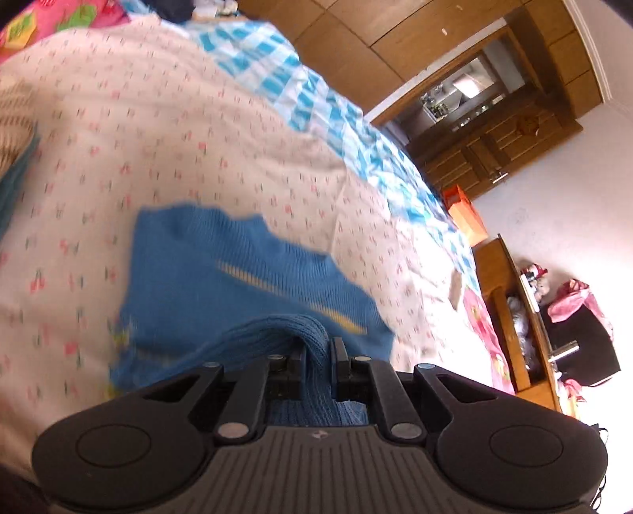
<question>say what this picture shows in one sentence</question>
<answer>a black gripper is grabbing a blue knitted garment on a bed in a room with wooden furniture.</answer>
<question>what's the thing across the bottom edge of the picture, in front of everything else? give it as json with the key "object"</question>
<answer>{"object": "black robotic gripper"}</answer>
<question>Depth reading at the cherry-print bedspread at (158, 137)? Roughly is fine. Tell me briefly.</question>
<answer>0.29 meters from the camera.</answer>
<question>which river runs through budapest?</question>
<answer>the danube</answer>
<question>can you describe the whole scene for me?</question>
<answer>a black gripper is holding part of a blue knitted garment that's lying on a bed with a pale, small-patterned sheet. behind it there's a blue and white checked cloth, a wooden cabinet and a pale wall. some pink and dark items sit on wooden furniture at the right.</answer>
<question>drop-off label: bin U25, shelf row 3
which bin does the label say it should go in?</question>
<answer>it should go in bin U25.</answer>
